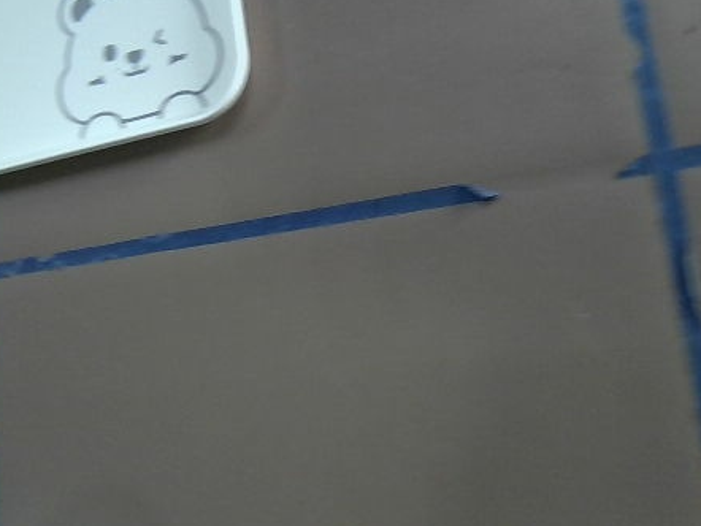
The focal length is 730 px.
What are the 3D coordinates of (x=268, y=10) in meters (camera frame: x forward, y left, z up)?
(0.400, 0.045, 0.140)

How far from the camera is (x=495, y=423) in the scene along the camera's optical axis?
1.142 feet

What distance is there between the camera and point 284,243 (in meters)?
0.388

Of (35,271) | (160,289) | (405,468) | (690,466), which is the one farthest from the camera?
(35,271)

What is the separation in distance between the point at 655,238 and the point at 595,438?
93mm

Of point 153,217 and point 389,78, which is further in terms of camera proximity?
point 153,217

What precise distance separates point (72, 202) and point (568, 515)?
0.318m

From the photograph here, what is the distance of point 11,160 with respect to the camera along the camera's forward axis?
17.44 inches

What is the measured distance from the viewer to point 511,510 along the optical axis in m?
0.344

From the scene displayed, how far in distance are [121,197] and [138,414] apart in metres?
0.125

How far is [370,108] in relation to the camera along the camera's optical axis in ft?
1.241

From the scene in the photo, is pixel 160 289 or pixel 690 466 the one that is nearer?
pixel 690 466

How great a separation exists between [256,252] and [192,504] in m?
0.139

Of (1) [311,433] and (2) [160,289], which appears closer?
(1) [311,433]

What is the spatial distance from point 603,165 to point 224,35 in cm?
21.4

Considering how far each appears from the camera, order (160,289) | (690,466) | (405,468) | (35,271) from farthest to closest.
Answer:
(35,271)
(160,289)
(405,468)
(690,466)

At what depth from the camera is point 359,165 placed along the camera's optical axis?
1.239 feet

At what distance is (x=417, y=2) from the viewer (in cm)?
37.4

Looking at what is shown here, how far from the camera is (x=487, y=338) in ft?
1.156

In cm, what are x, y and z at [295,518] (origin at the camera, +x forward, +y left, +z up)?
(37.5, 2.8, -13.0)

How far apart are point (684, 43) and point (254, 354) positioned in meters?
0.254

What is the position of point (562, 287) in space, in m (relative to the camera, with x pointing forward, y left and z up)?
(0.344, -0.097, -0.011)

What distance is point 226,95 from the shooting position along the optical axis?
1.292 feet
